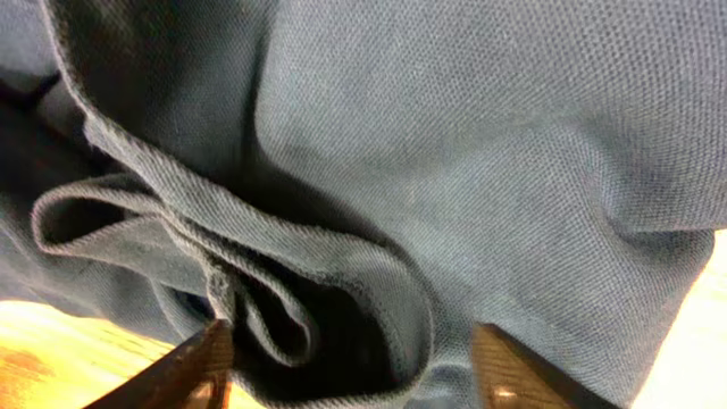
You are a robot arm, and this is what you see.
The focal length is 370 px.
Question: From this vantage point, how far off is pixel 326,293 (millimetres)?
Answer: 124 mm

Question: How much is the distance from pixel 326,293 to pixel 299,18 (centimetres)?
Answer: 8.3 cm

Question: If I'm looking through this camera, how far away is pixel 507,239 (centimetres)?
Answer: 10.6 cm

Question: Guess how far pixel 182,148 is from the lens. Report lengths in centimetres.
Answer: 10.0 cm

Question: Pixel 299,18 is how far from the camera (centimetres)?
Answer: 8.9 cm

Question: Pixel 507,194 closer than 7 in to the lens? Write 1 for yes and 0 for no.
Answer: 1

